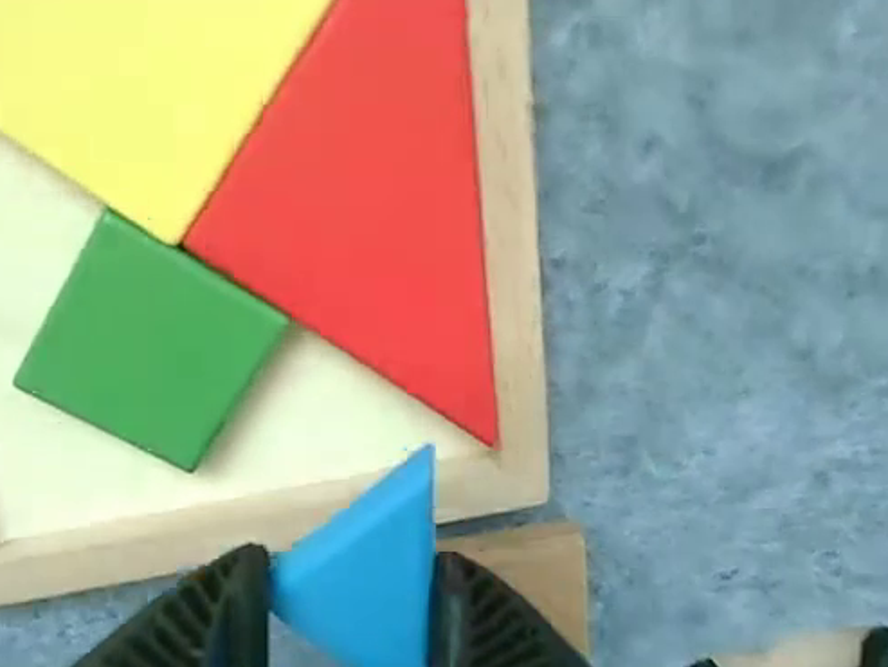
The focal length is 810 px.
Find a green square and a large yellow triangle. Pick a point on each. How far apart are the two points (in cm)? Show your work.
Green square: at (152, 343), depth ≈ 13.6 cm
Large yellow triangle: at (105, 63), depth ≈ 11.7 cm
Offset in the image plane ≈ 3.8 cm
Depth offset = 13.6 - 11.7 = 1.9 cm
Distance = sqrt(offset in the image plane^2 + depth offset^2) = sqrt(3.8^2 + 1.9^2) = 4.2 cm
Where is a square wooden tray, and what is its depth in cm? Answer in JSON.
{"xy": [516, 258], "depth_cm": 13.5}
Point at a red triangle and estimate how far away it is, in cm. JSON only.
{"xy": [373, 206], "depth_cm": 12.9}
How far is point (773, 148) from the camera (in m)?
0.140
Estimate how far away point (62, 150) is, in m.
0.121
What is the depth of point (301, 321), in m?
0.137
